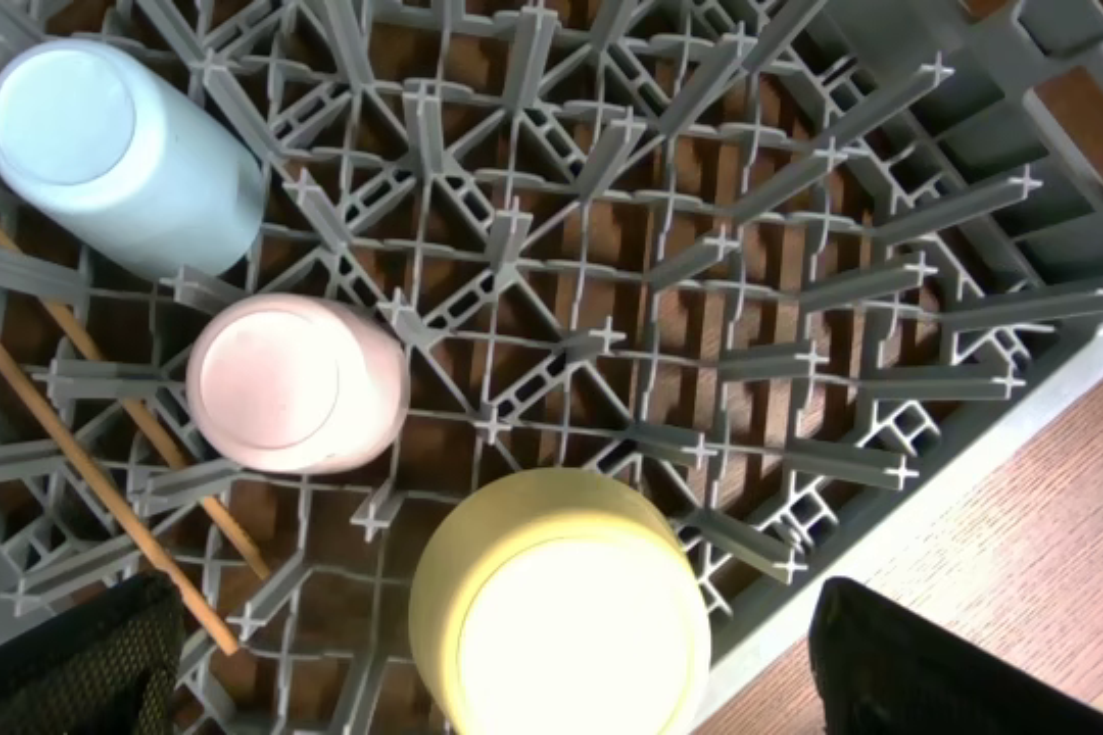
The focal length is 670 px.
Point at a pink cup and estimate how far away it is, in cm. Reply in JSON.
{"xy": [297, 376], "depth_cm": 21.0}
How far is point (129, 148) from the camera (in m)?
0.211
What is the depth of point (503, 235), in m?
0.248
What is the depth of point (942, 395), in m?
0.302
